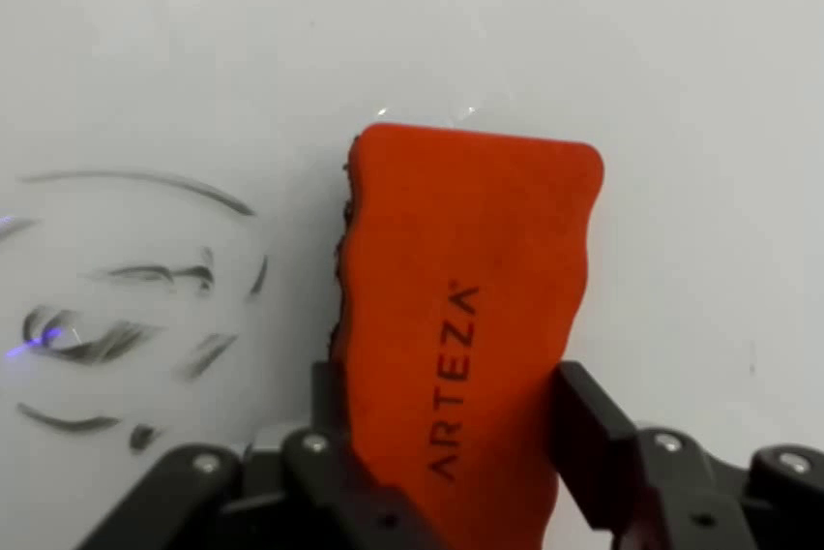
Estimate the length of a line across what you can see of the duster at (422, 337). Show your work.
Physical size ≈ 4.8 cm
Endpoints: (342, 328), (561, 355)
Apparent size = √((561 - 342)² + (355 - 328)²) = 221 px
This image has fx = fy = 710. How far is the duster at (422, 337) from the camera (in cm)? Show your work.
Distance = focal length · physical size / apparent size = 710 · 4.8 / 221 = 15.4 cm
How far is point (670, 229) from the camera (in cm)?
20.6
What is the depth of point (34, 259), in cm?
20.5
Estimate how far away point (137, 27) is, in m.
0.195
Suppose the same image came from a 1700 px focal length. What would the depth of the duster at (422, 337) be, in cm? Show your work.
Distance = focal length · physical size / apparent size = 1700 · 4.8 / 221 = 36.9 cm
